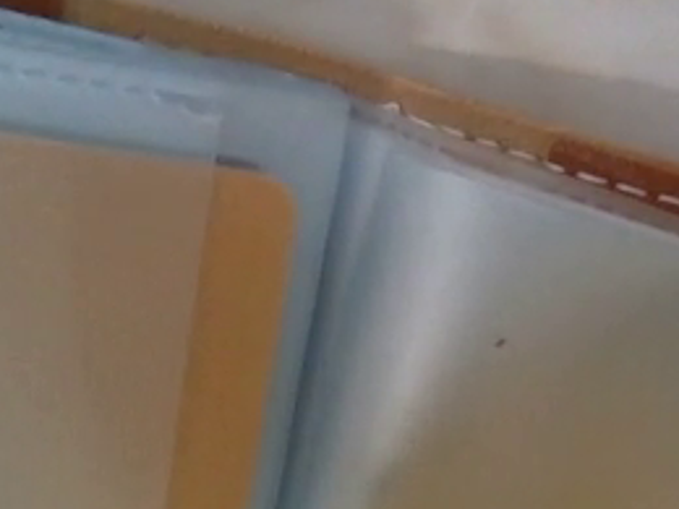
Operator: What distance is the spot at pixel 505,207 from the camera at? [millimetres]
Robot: 83 mm.
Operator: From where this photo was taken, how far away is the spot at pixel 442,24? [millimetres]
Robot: 86 mm.
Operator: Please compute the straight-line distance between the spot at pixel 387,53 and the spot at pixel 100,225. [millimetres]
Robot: 27 mm.
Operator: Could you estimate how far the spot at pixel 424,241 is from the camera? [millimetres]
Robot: 87 mm.
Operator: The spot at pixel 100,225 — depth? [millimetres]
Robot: 88 mm.
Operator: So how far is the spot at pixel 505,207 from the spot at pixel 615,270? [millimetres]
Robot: 10 mm.
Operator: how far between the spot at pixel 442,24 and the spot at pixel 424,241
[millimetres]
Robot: 18 mm.
